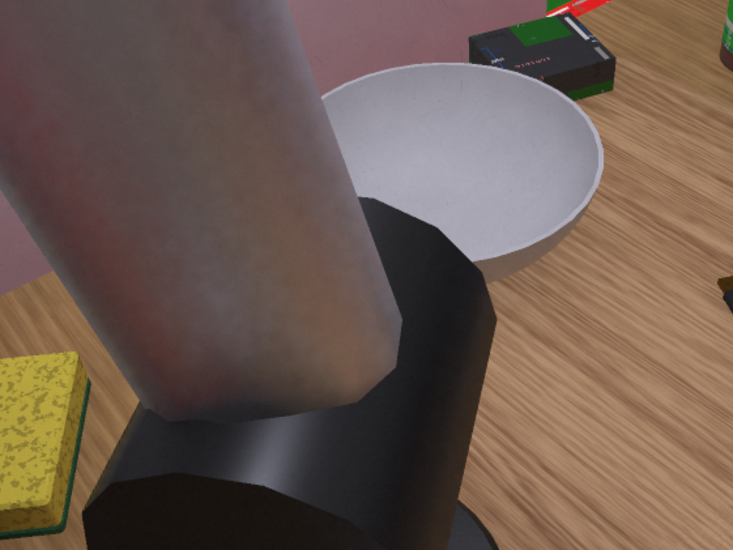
If I'm looking through this camera, how far away is the bowl near (x=471, y=156)? Measure in millimetres.
~680 mm

What distance separates the box near (x=549, y=55) from the camera? Measure in millimetres.
~732 mm

What distance is the sponge near (x=11, y=446) from the camera at? Measure in millimetres.
~517 mm

Straight-line distance, the surface at (x=281, y=137) to the sponge near (x=11, y=446)? Measure in millimetres.
~340 mm

I'd like the distance from the camera to the surface at (x=553, y=175). Measure in millimetres.
~640 mm

is the camera less than 800 mm away from the surface at (x=442, y=323)
Yes

The surface at (x=366, y=165) is how far from the camera? Measure in millimetres.
~675 mm

